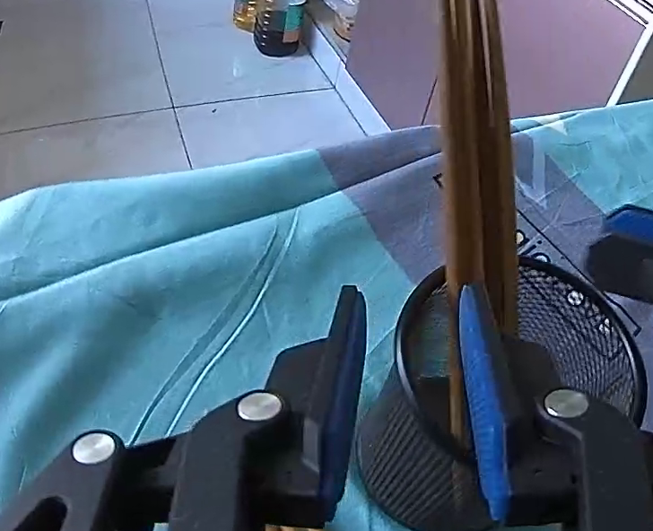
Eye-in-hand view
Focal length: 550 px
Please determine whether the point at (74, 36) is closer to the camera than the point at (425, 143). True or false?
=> False.
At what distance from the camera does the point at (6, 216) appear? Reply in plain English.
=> In this image, the depth of the point at (6, 216) is roughly 26.8 centimeters.
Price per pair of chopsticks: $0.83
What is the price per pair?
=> $0.83 per pair
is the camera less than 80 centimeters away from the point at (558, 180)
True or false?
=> True.
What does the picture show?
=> A gripper with blue-padded fingers reaches toward wooden sticks standing in a black mesh holder on a teal and grey cloth, with a tiled floor behind.
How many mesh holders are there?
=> There is one mesh holder.
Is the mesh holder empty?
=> No, there are wooden sticks in it.
